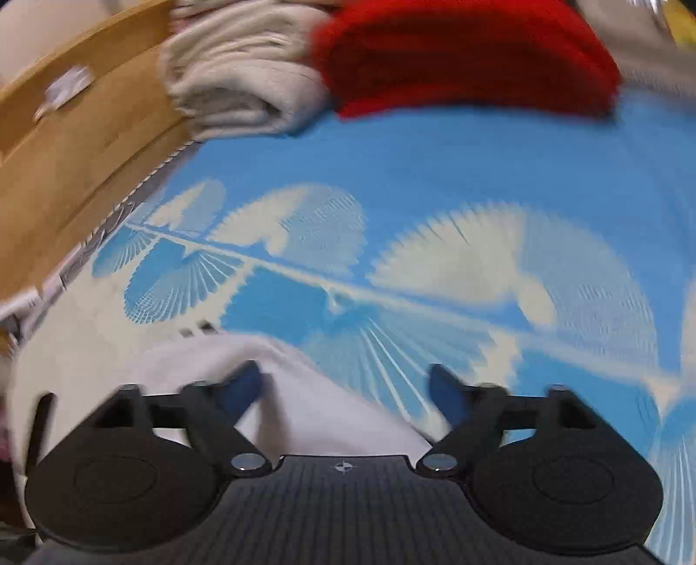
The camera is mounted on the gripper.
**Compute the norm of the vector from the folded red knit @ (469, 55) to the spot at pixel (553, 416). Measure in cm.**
58.5 cm

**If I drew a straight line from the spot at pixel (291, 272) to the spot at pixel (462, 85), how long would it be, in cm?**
46.8 cm

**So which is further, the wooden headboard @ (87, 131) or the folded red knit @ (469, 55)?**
the wooden headboard

